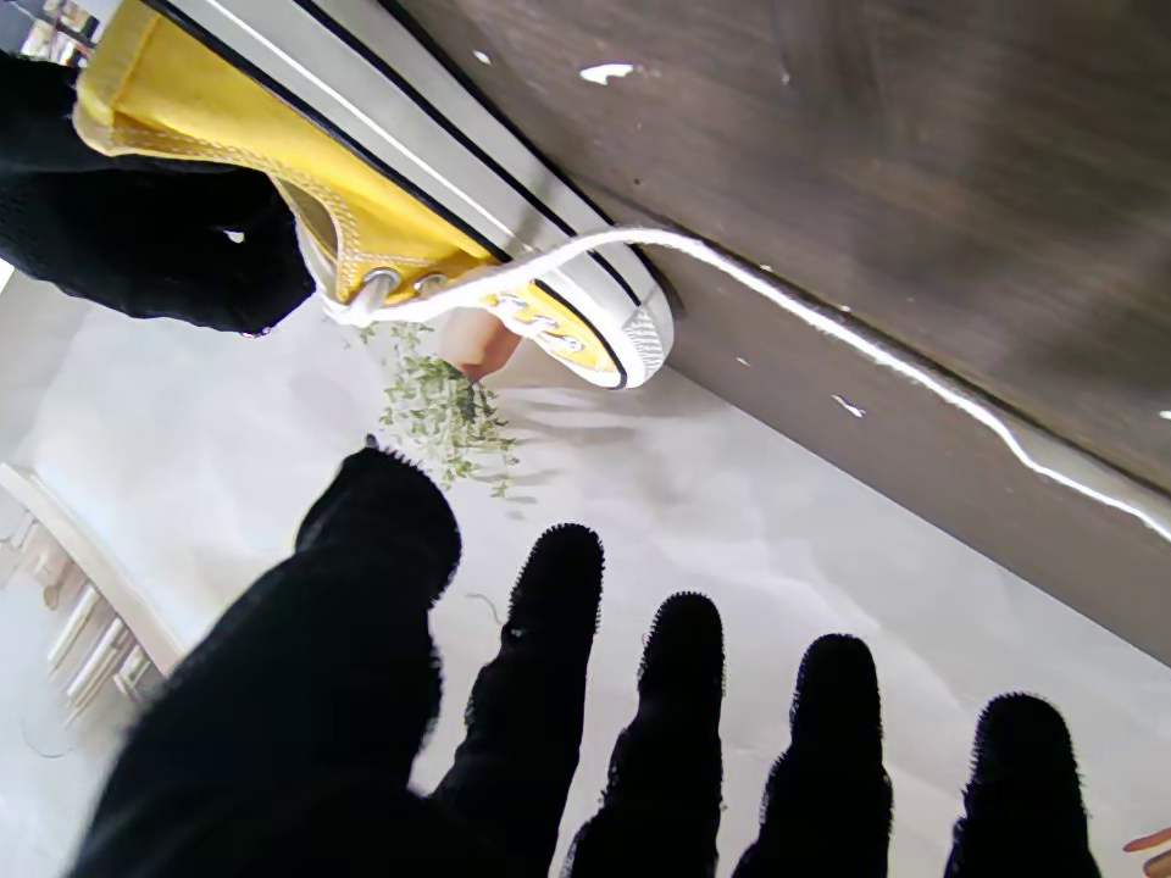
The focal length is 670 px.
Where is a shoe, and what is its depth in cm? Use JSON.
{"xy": [301, 89], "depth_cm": 15.5}
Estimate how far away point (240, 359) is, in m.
0.75
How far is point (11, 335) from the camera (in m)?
0.84
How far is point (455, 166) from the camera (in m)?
0.19
